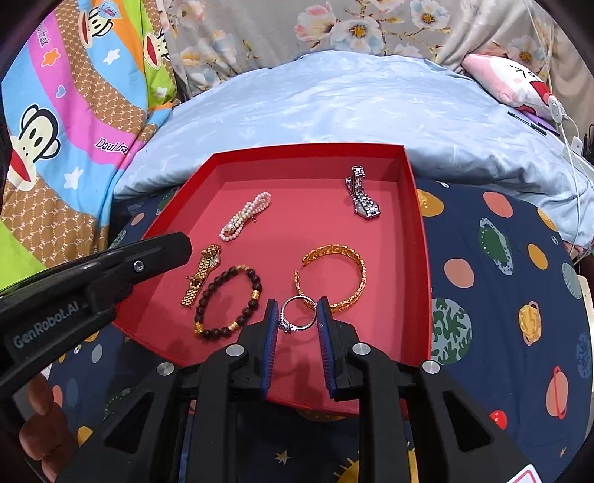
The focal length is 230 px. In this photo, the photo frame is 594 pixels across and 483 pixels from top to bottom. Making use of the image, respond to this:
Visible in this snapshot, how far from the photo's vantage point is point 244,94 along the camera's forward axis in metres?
0.57

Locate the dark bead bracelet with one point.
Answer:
(228, 299)

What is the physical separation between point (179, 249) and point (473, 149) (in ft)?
1.13

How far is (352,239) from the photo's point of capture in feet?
0.67

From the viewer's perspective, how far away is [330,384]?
69 mm

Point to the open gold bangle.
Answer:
(332, 277)

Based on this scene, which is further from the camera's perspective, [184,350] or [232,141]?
[232,141]

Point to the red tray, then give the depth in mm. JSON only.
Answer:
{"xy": [415, 207], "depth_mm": 155}

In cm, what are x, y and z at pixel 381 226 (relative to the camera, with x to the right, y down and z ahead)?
(7.8, -2.2, 20.6)

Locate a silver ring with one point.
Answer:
(297, 314)

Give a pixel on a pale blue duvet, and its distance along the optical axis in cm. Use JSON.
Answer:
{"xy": [334, 111], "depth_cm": 33.5}

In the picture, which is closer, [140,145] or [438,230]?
[438,230]

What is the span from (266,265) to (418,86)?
633 millimetres

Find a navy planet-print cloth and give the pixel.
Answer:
(501, 297)

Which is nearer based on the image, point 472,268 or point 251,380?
point 251,380

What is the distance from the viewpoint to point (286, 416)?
11.9cm

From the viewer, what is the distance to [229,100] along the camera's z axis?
1.782ft

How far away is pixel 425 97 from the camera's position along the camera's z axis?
1.234 feet

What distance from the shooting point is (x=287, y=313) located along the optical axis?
0.17 m

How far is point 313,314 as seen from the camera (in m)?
0.16

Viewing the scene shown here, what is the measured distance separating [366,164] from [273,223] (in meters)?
0.12

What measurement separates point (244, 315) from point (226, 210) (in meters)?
0.14

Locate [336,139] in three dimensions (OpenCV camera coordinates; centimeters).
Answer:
(4.7, -13.5, 25.7)
